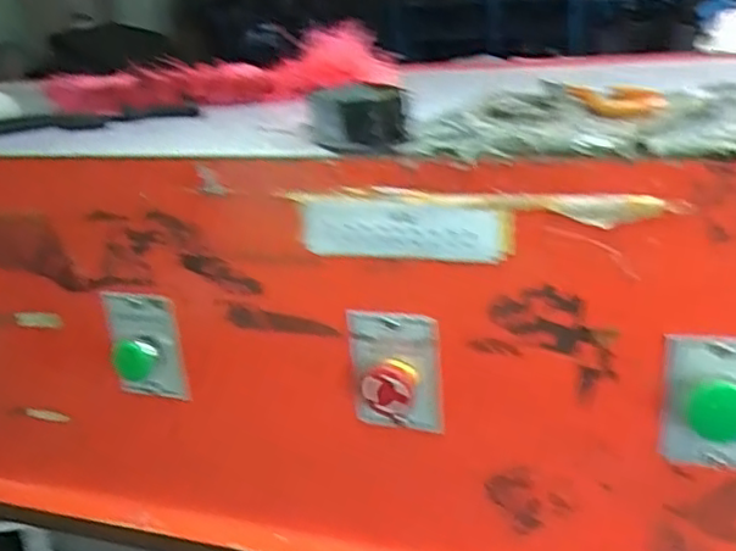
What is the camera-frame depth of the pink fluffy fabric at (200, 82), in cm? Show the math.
Edges: (47, 96), (379, 53)
Physical size parallel to the image plane ≈ 36.1 cm
Apparent size = √((379 - 47)² + (96 - 53)²) = 335 px
Focal length ≈ 760 px
Depth = focal length · physical size / apparent size = 760 · 36.1 / 335 = 81.9 cm
